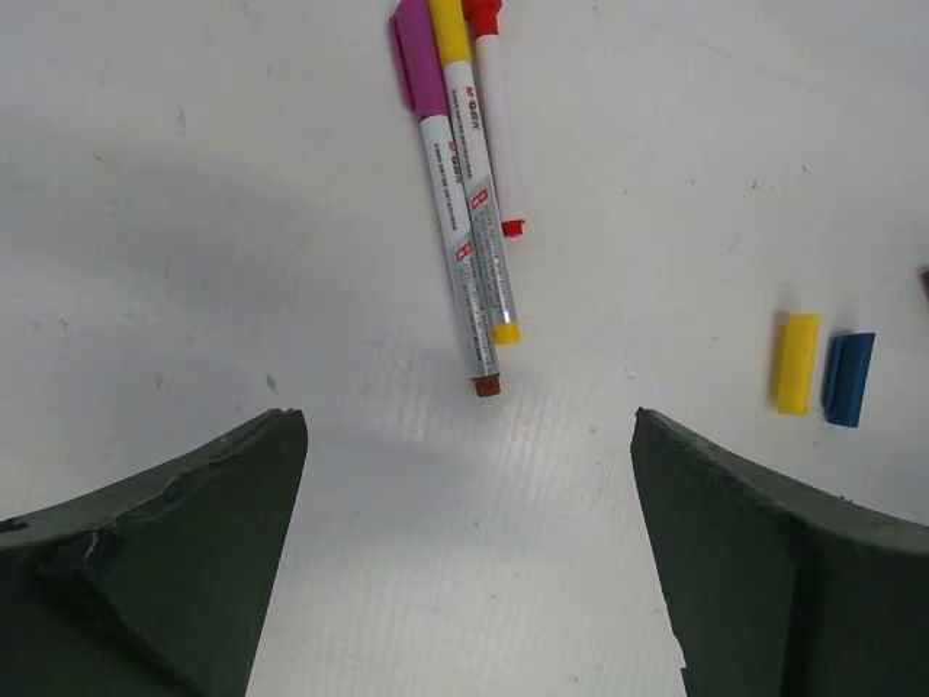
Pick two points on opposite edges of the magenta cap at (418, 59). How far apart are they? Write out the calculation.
Physical span ≈ 1.6 cm
Endpoints: (395, 64), (438, 55)
Span in pixels = √((438 − 395)² + (64 − 55)²) = 44 px
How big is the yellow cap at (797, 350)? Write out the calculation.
Physical span ≈ 4.1 cm
Endpoints: (790, 414), (802, 315)
Span in pixels = √((802 − 790)² + (414 − 315)²) = 100 px
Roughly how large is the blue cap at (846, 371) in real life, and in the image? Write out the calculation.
Physical span ≈ 3.9 cm
Endpoints: (836, 425), (854, 335)
Span in pixels = √((854 − 836)² + (425 − 335)²) = 92 px
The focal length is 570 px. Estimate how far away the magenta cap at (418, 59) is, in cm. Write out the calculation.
Depth = focal length × physical span ÷ span in pixels = 570 × 1.6 ÷ 44 = 20.7 cm
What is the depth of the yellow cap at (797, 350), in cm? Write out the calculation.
Depth = focal length × physical span ÷ span in pixels = 570 × 4.1 ÷ 100 = 23.4 cm
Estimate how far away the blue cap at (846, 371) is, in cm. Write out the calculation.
Depth = focal length × physical span ÷ span in pixels = 570 × 3.9 ÷ 92 = 24.2 cm
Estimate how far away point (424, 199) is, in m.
0.20
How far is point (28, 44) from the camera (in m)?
0.18
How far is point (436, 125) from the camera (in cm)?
19.6
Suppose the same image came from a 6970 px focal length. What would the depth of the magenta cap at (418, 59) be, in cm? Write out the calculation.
Depth = focal length × physical span ÷ span in pixels = 6970 × 1.6 ÷ 44 = 253.5 cm
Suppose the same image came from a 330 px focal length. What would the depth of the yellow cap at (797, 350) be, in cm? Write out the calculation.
Depth = focal length × physical span ÷ span in pixels = 330 × 4.1 ÷ 100 = 13.5 cm
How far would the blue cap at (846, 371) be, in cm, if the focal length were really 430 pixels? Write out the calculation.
Depth = focal length × physical span ÷ span in pixels = 430 × 3.9 ÷ 92 = 18.2 cm
